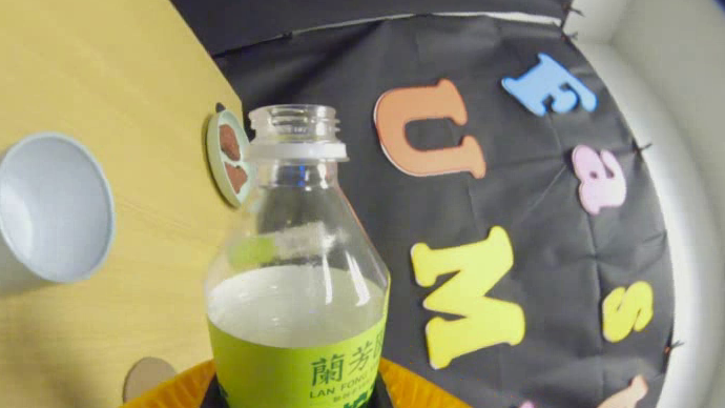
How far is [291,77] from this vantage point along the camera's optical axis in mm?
857

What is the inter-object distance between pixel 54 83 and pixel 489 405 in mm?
1092

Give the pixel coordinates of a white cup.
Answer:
[40, 216]

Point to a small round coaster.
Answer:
[227,156]

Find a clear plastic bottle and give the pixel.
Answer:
(297, 315)

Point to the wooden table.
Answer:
(20, 31)

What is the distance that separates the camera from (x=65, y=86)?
0.211 m

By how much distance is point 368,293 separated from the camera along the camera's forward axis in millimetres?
100

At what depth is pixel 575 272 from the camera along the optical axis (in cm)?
82.8

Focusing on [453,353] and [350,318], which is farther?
[453,353]

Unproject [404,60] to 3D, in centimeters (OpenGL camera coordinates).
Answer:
(13.7, 47.6, -89.9)

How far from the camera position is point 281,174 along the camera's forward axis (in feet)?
0.335

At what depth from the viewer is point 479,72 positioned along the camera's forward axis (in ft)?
3.068

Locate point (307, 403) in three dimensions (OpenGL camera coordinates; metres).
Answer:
(-0.015, -0.073, -0.090)

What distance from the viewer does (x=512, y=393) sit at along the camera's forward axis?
70.9cm

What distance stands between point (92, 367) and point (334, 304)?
0.870 feet

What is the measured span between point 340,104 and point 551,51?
0.916 m

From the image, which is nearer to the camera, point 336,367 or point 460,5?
point 336,367

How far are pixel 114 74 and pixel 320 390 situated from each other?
0.436 metres

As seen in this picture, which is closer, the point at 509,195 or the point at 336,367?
the point at 336,367

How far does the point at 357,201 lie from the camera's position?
0.798m
